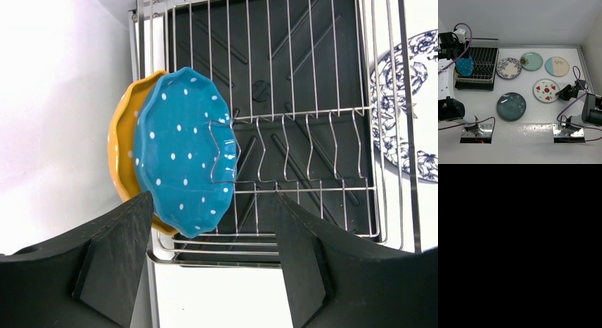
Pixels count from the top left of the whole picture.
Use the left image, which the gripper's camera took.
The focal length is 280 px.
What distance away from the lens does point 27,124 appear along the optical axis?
0.375 m

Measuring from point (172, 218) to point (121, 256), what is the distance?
0.190 meters

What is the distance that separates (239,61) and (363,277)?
1.333 feet

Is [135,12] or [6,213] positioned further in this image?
[135,12]

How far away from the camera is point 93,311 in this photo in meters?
0.083

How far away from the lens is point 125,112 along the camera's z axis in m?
0.274

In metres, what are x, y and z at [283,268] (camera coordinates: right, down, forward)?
(0.029, 0.048, 0.125)

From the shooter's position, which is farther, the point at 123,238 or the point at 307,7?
the point at 307,7

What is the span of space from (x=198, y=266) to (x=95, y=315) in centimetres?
36.7

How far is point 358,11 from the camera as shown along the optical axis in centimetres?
37.6

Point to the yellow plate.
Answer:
(121,147)

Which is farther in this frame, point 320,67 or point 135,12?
point 135,12

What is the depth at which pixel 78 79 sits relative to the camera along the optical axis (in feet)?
1.554

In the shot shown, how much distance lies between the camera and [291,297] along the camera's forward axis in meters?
0.113

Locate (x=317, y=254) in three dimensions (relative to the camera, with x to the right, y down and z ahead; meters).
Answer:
(0.029, 0.026, 0.079)

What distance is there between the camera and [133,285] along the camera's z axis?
0.120 meters

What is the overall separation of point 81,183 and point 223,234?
0.249 meters

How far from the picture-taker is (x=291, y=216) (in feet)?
0.356

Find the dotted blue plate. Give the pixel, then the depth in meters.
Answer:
[182,153], 0.323 meters
